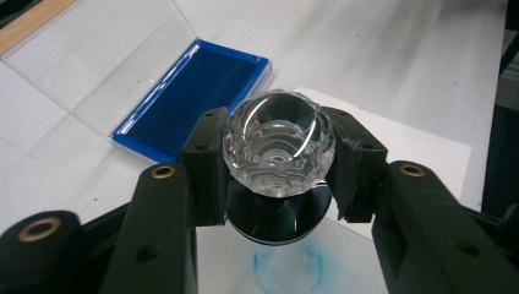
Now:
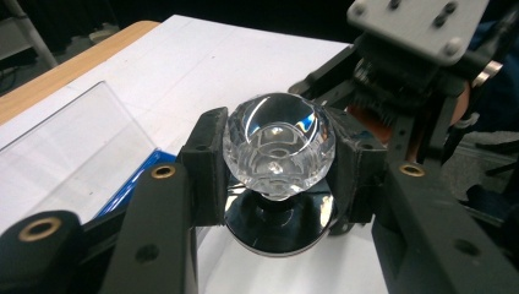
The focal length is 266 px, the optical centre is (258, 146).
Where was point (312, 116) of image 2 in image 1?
moved
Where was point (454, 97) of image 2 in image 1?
out of view
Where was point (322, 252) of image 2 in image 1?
hidden
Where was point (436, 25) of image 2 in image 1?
out of view
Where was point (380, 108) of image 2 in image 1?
out of view
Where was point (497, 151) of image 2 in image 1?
out of view
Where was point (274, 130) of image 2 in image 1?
moved
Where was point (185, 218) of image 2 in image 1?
on the gripper
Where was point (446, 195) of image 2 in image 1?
on the gripper
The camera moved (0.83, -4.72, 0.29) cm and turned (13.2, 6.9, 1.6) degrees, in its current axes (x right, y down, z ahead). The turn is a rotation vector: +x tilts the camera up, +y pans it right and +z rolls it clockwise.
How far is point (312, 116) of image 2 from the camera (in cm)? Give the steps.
In image 1: it moved, so can't triangulate
Depth ~ 10.1 cm
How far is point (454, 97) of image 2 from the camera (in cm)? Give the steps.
In image 1: out of view, so can't triangulate
Depth ~ 15.1 cm
